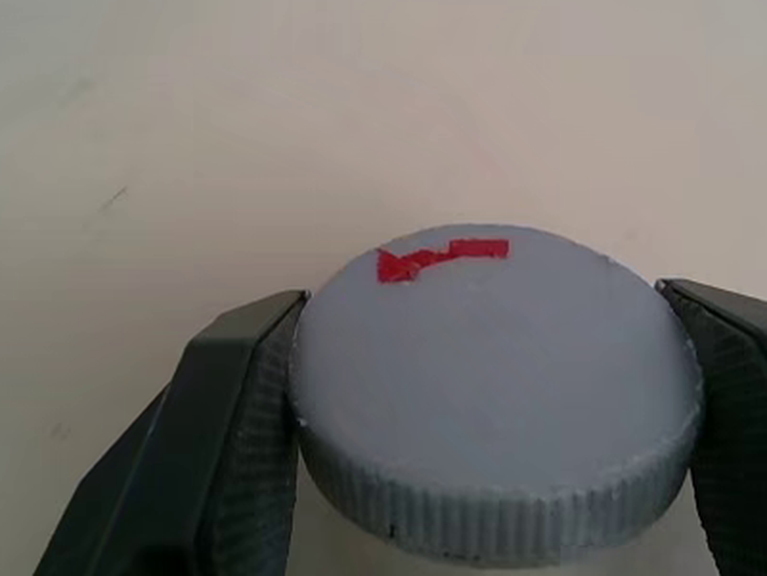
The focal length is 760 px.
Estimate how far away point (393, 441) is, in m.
0.073
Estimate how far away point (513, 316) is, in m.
0.086
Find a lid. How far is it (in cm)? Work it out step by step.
Position in the image: (498, 383)
Endpoints: (291, 396), (702, 396)
Apparent span = 702 − 291 = 411 px
Actual span ≈ 4.4 cm
Distance from the camera = focal length × actual span / apparent span = 760 × 4.4 / 411 = 8.1 cm
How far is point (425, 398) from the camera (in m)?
0.077
